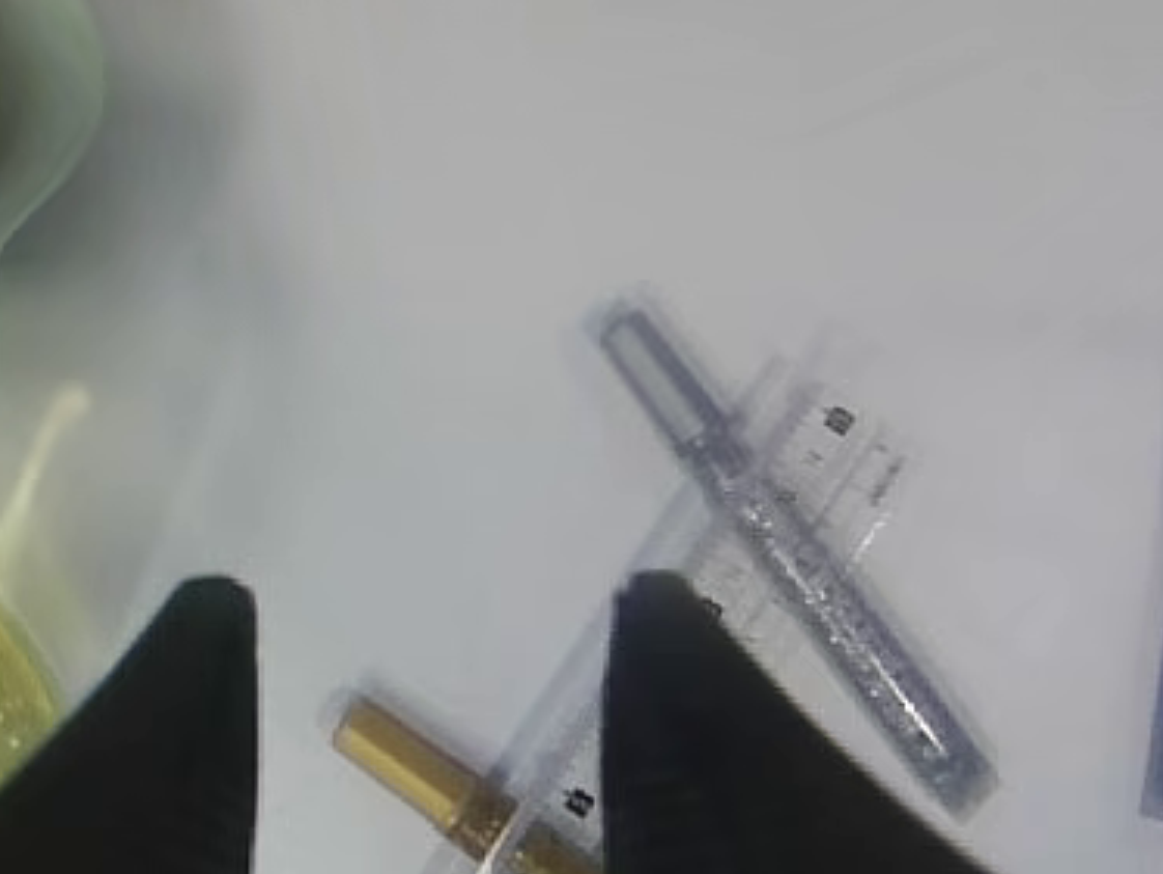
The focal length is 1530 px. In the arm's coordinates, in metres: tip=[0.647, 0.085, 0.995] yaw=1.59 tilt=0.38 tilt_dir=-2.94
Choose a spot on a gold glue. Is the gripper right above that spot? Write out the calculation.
Gold glue: at (480, 807)
Where the gripper would land: (489, 430)
Error right in the image ≈ -0.001 m
Error up in the image ≈ -0.081 m
Image right, in the arm's axes = (cos(yaw), sin(yaw)) = (cos(1.59), sin(1.59)) = (-0.019, 1.000)
Image up, in the arm's axes = (-sin(yaw), cos(yaw)) = (-1.000, -0.019)
Move = error right * image right + error up * image up = -0.001 * (-0.019, 1.000) + (-0.081) * (-1.000, -0.019) = (0.081, 0.001) m
New position = tip + move = (0.647, 0.085) + (0.081, 0.001) = (0.728, 0.086) m
Length of the move = sqrt(0.081^2 + 0.001^2) = 0.081 m
Lined up (within 0.02 m)? 0.081 >= 0.02, so no
